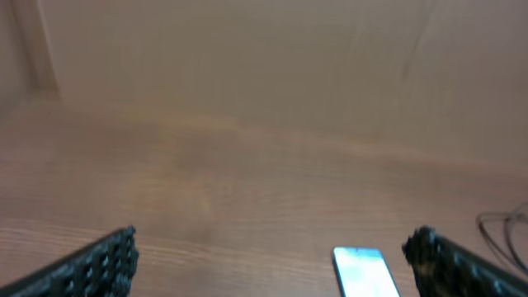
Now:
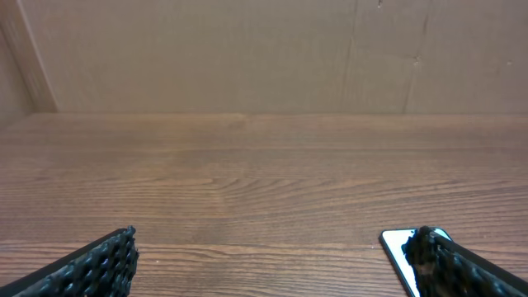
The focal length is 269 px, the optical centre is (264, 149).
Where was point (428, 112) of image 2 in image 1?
[398, 141]
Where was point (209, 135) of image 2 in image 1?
[203, 140]
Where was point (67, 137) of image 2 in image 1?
[71, 124]
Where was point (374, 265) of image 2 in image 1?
[323, 274]
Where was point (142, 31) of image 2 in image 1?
[152, 35]
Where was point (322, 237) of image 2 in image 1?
[287, 247]
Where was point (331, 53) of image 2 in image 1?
[321, 79]
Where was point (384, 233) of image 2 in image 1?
[335, 249]
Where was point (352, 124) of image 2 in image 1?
[330, 144]
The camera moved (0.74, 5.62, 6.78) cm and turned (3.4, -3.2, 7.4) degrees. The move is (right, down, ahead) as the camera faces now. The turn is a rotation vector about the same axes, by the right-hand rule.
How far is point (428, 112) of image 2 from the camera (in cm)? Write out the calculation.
Match in image 1: (398, 141)
Lens distortion: small
Without the rotation = (398, 141) rotated by (-3.4, 3.2, -7.4) degrees = (416, 138)
Parallax in y = 138 - 112 = 26 px
Pixels from centre = 138 - 149 = -11 px
Depth = (focal length * move down - pixels from centre * move ahead) / parallax = (269 * 5.62 - (-11) * 6.78) / 26 = (1511.78 - (-74.58)) / 26 = 1586.36 / 26 = 61.0 cm
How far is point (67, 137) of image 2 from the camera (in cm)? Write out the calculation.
Match in image 1: (71, 124)
Lens distortion: small
Without the rotation = (71, 124) rotated by (-3.4, 3.2, -7.4) degrees = (93, 164)
Parallax in y = 164 - 137 = 27 px
Pixels from centre = 164 - 149 = 15 px
Depth = (focal length * move down - pixels from centre * move ahead) / parallax = (269 * 5.62 - 15 * 6.78) / 27 = (1511.78 - 101.7) / 27 = 1410.08 / 27 = 52.2 cm
